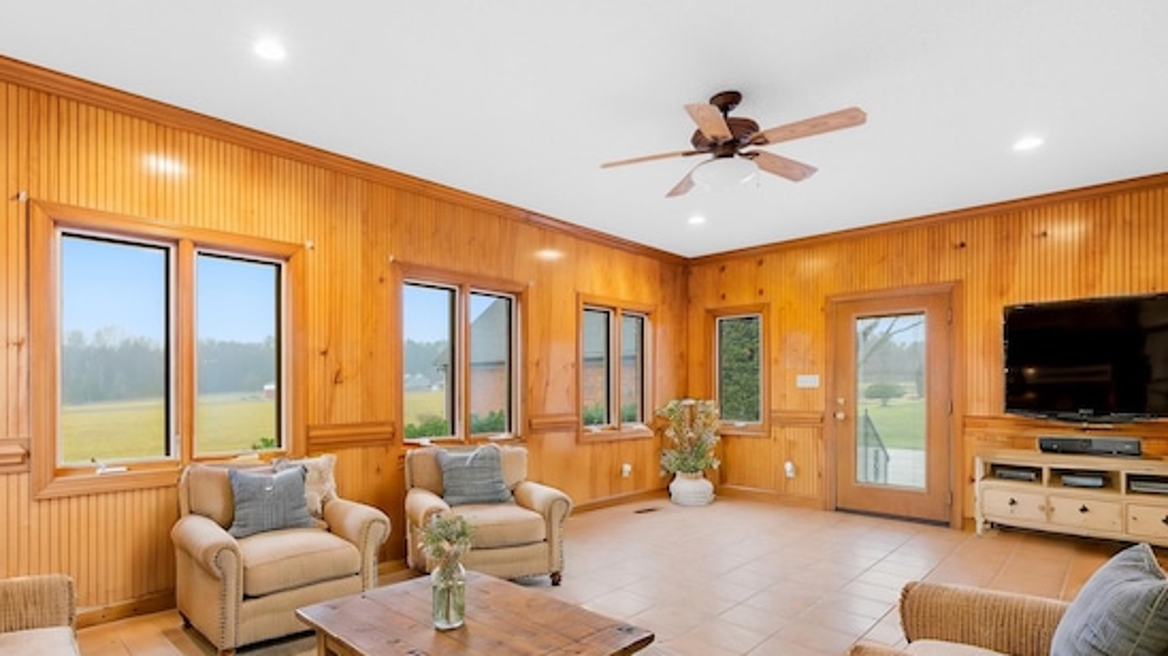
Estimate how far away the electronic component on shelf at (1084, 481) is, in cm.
487.9
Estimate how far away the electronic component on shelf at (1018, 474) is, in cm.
523.8
